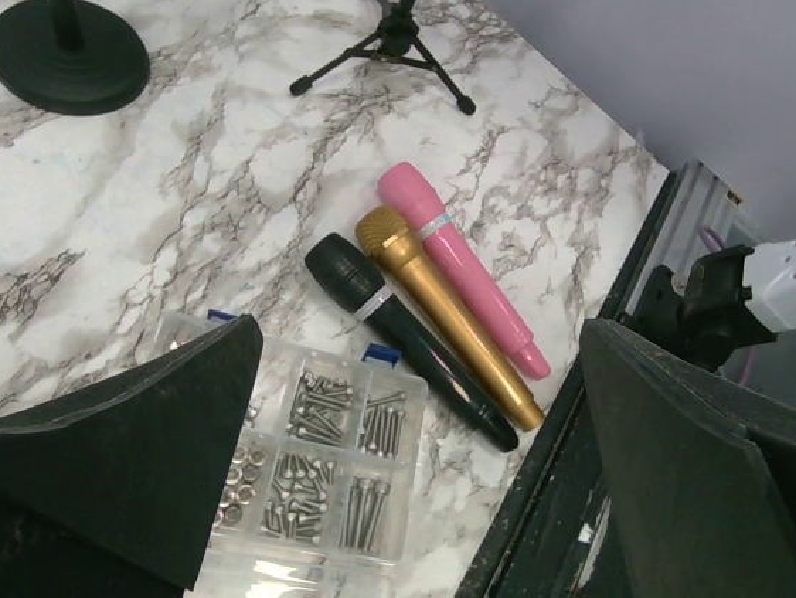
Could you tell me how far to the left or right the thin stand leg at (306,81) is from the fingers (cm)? Left: 12.8 centimetres
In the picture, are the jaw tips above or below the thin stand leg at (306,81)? Below
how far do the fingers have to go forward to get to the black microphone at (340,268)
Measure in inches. ~7.8 inches
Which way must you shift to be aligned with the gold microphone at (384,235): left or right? Left
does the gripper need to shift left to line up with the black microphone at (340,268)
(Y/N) Y
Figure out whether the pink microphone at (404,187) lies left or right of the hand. Left
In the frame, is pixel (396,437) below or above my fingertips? Below
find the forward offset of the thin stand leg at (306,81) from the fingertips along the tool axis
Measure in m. ~0.393 metres
